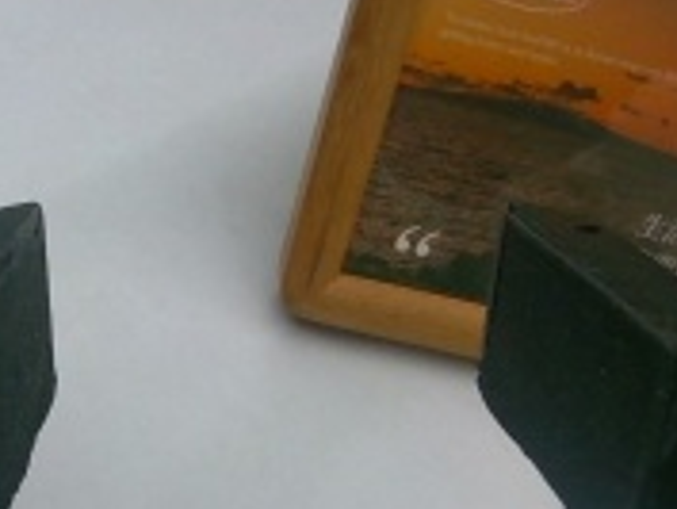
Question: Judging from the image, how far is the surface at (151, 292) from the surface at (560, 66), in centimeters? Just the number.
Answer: 11.8

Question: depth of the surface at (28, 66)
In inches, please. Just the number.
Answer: 11.2

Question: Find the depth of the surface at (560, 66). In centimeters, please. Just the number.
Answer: 20.5

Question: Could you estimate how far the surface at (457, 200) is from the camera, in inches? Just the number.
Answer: 8.4

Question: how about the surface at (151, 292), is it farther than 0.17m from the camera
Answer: Yes

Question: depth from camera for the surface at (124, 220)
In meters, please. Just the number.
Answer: 0.243

